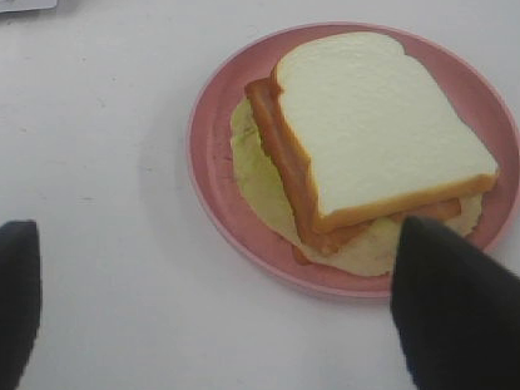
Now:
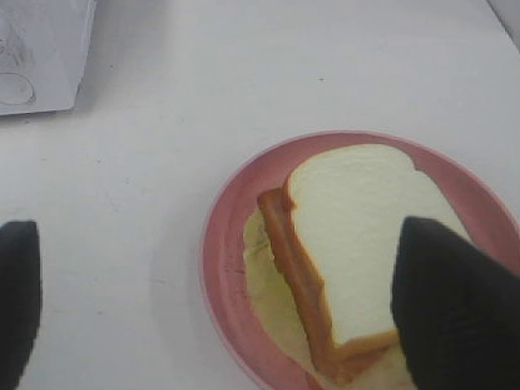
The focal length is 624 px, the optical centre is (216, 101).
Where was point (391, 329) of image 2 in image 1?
[377, 200]
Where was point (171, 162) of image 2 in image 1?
[158, 59]
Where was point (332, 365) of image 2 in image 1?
[318, 237]
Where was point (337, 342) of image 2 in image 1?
[323, 213]
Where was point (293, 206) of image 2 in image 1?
[281, 91]
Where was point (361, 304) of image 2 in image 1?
[347, 178]
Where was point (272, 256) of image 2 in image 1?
[260, 141]
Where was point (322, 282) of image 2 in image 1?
[309, 159]
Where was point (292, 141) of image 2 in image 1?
[281, 32]
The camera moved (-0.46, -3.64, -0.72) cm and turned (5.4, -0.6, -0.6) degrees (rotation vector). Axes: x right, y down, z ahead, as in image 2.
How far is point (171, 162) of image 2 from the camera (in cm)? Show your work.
Same point in image 1: (158, 59)
Lens distortion: small
Corrected for the turn = (158, 59) rotated by (-5.4, 0.6, 0.6) degrees = (165, 117)
Parallax in y = 117 - 162 = -45 px
Pixels from centre = 117 - 101 = 16 px
Depth = (focal length * move down - pixels from centre * move ahead) / parallax = (624 * (-3.64) - 16 * (-0.72)) / (-45) = (-2271.36 - (-11.52)) / (-45) = -2259.84 / (-45) = 50.2 cm
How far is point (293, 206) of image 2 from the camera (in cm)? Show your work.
Same point in image 1: (281, 91)
Lens distortion: small
Corrected for the turn = (281, 91) rotated by (-5.4, 0.6, 0.6) degrees = (288, 151)
Parallax in y = 151 - 206 = -55 px
Pixels from centre = 151 - 101 = 50 px
Depth = (focal length * move down - pixels from centre * move ahead) / parallax = (624 * (-3.64) - 50 * (-0.72)) / (-55) = (-2271.36 - (-36)) / (-55) = -2235.36 / (-55) = 40.6 cm
